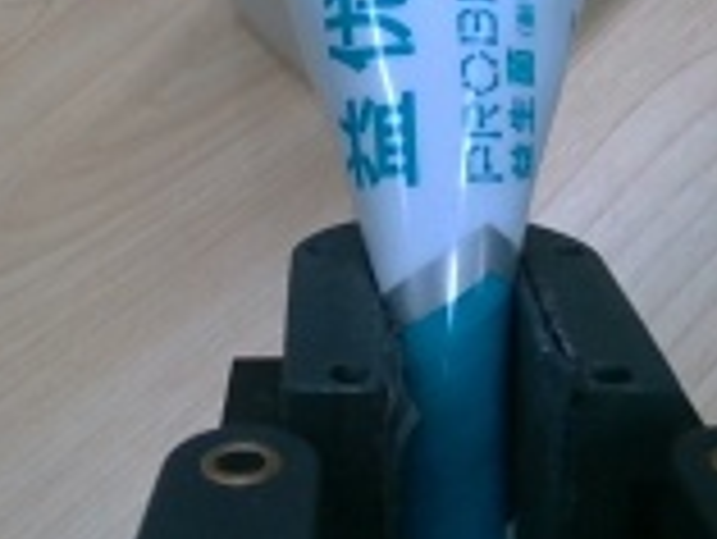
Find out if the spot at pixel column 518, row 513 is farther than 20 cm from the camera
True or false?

false

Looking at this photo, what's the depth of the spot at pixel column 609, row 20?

around 28 cm

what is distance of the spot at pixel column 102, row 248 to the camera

around 26 cm

